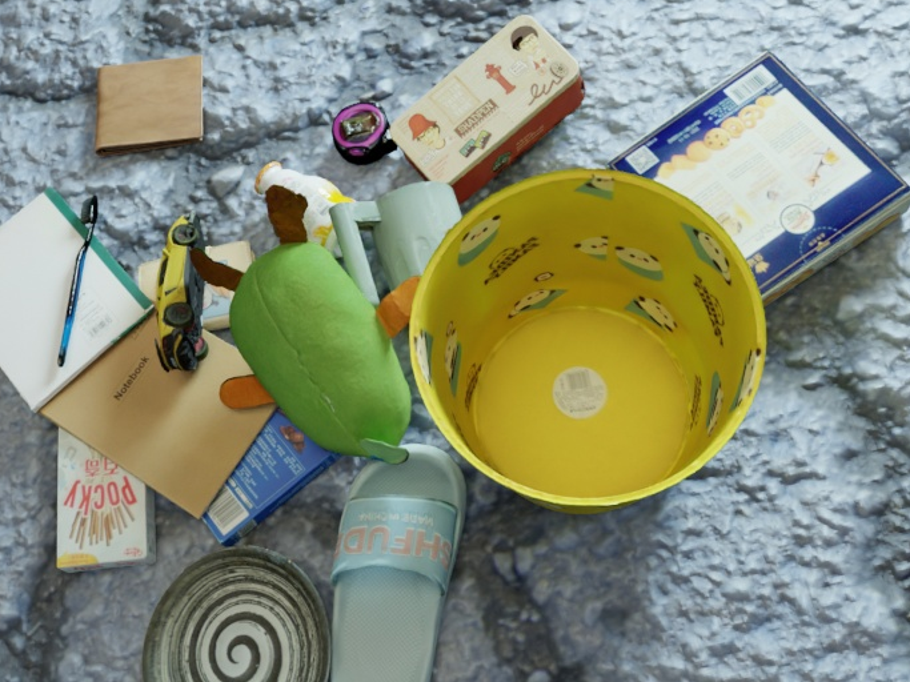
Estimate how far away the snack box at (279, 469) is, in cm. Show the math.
Edge pixels: (304, 434), (222, 544)
Actual span ≈ 12.2 cm
Span in pixels = √((304 − 222)² + (544 − 434)²) = 137 px
Focal length ≈ 1220 px
Distance = focal length × actual span / span in pixels = 1220 × 12.2 / 137 = 108.6 cm
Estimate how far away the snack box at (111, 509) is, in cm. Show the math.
Edge pixels: (68, 432), (69, 572)
Actual span ≈ 12.8 cm
Span in pixels = √((69 − 68)² + (572 − 432)²) = 140 px
Distance = focal length × actual span / span in pixels = 1220 × 12.8 / 140 = 111.5 cm
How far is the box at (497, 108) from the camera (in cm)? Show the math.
Edge pixels: (418, 171), (564, 47)
Actual span ≈ 17.8 cm
Span in pixels = √((564 − 418)² + (171 − 47)²) = 192 px
Distance = focal length × actual span / span in pixels = 1220 × 17.8 / 192 = 113.1 cm
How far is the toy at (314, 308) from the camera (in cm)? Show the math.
Edge pixels: (268, 188), (396, 464)
Actual span ≈ 25.4 cm
Span in pixels = √((396 − 268)² + (464 − 188)²) = 304 px
Distance = focal length × actual span / span in pixels = 1220 × 25.4 / 304 = 101.9 cm
